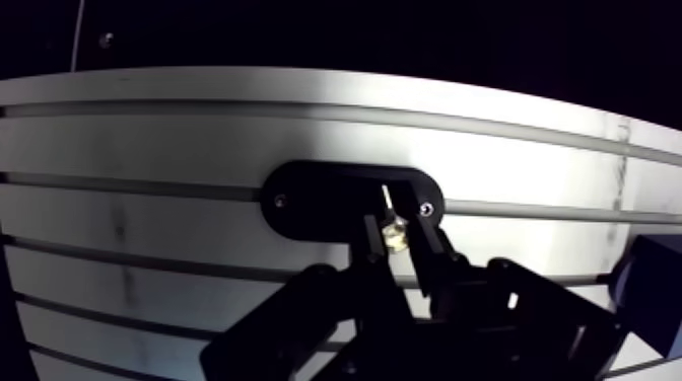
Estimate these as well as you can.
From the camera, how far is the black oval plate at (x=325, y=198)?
It's about 21.4 cm away.
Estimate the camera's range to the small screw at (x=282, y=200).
Its depth is about 21.4 cm.
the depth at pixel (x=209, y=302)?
Somewhere near 23.8 cm.
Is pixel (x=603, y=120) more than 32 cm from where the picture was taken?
No.
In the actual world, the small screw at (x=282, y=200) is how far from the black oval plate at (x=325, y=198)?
Somewhere around 2.3 cm.
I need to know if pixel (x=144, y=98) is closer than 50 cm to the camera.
Yes.
